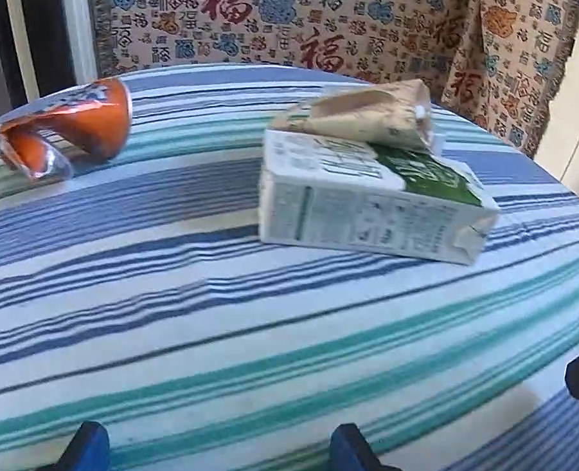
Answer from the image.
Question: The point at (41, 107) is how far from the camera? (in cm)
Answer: 30.0 centimetres

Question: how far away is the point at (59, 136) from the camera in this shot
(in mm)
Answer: 189 millimetres

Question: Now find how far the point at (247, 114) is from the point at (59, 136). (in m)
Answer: 0.154 metres

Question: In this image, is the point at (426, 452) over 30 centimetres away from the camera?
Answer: No

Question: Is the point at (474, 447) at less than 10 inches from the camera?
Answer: Yes

